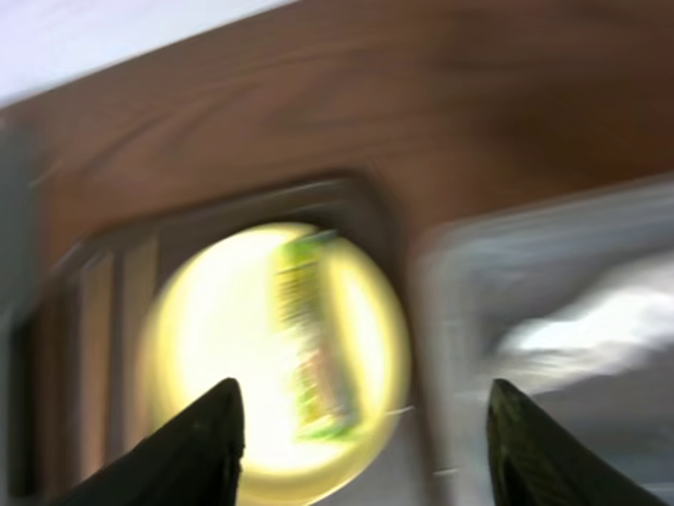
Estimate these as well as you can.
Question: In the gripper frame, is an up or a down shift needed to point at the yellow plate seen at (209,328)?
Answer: down

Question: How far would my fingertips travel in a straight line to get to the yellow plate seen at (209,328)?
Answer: 11 inches

